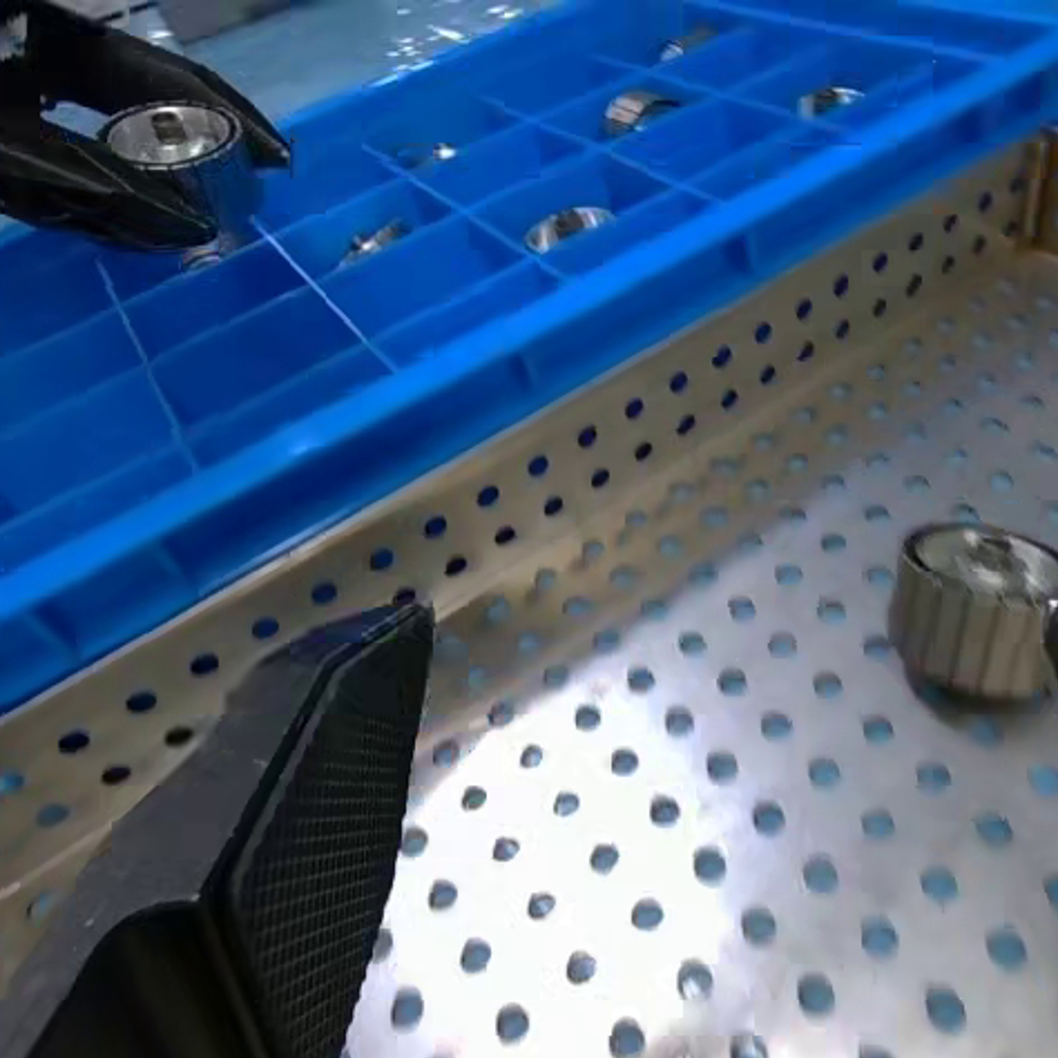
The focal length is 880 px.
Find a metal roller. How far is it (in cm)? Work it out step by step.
Location: (976, 585)
Edge pixels: (951, 688), (1001, 530)
Size in pixels = sqrt((1001 - 951)^2 + (688 - 530)^2) = 166 px
True size ≈ 3.3 cm
Depth = focal length * true size / size in pixels = 880 * 3.3 / 166 = 17.5 cm
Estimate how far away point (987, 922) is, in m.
0.147
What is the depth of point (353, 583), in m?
0.204
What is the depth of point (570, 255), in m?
0.268
